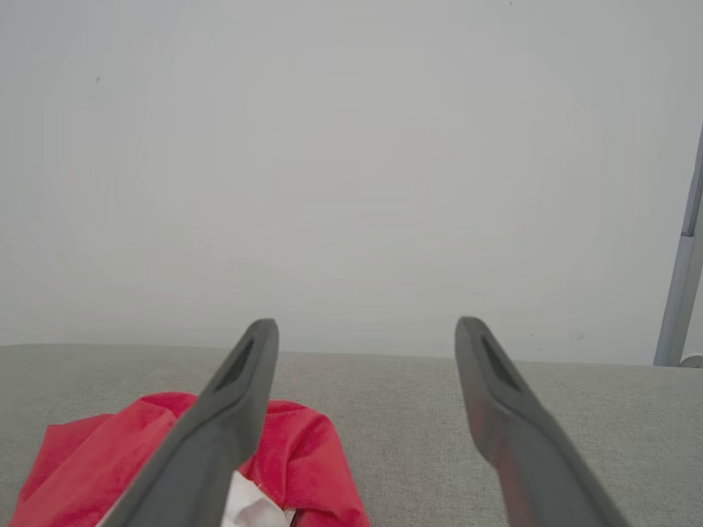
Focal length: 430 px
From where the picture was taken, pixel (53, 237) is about 682 mm away.
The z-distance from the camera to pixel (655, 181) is 518 mm.
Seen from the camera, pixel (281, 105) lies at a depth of 557 mm.
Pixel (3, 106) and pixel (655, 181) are 887 mm apart.
